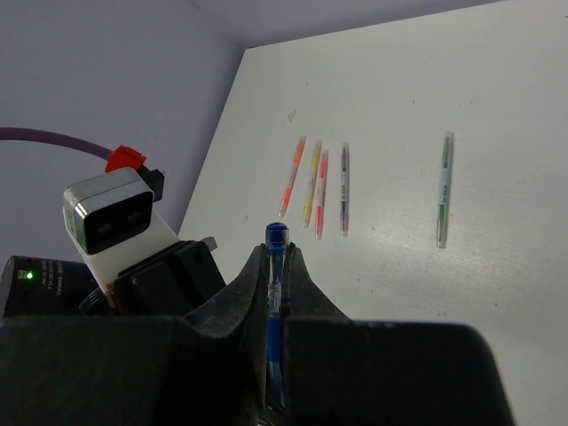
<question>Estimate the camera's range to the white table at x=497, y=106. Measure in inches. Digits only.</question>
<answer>16.9</answer>
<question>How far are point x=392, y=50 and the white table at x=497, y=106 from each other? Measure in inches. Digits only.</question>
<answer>8.1</answer>
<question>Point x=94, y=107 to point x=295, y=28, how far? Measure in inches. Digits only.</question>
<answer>17.2</answer>
